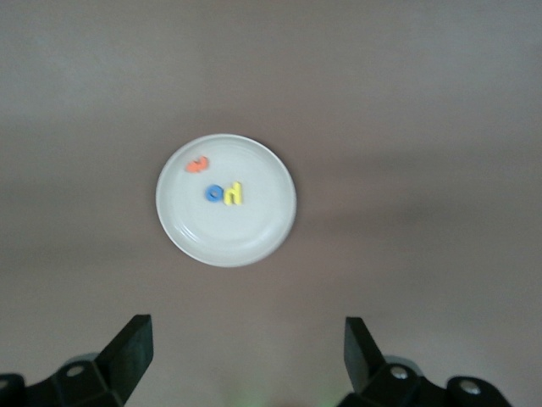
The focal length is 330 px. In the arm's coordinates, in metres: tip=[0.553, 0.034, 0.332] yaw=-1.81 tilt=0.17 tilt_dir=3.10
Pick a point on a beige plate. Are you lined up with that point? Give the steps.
Beige plate: at (255, 233)
Where the gripper would land: (255, 182)
Gap right in the picture ≈ -0.003 m
Gap up in the picture ≈ -0.081 m
Picture right, in the arm's axes = (cos(yaw), sin(yaw)) = (cos(-1.81), sin(-1.81)) = (-0.237, -0.972)
Picture up, in the arm's axes = (-sin(yaw), cos(yaw)) = (0.972, -0.237)
Move = gap right · picture right + gap up · picture up = -0.003 · (-0.237, -0.972) + (-0.081) · (0.972, -0.237) = (-0.078, 0.022) m
Goal = tip + move = (0.553, 0.034) + (-0.078, 0.022) = (0.475, 0.056) m
Length of the move = √((-0.078)² + 0.022²) = 0.081 m
Lined up (within 0.02 m)? 0.081 ≥ 0.02, so no
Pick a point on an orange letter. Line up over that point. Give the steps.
Orange letter: at (196, 164)
Where the gripper would land: (255, 182)
Gap right in the picture ≈ -0.083 m
Gap up in the picture ≈ 0.030 m
Picture right, in the arm's axes = (cos(yaw), sin(yaw)) = (cos(-1.81), sin(-1.81)) = (-0.237, -0.972)
Picture up, in the arm's axes = (-sin(yaw), cos(yaw)) = (0.972, -0.237)
Move = gap right · picture right + gap up · picture up = -0.083 · (-0.237, -0.972) + 0.030 · (0.972, -0.237) = (0.049, 0.074) m
Goal = tip + move = (0.553, 0.034) + (0.049, 0.074) = (0.602, 0.108) m
Length of the move = √(0.049² + 0.074²) = 0.089 m
Lined up to begin with (within 0.02 m)? 0.089 ≥ 0.02, so no
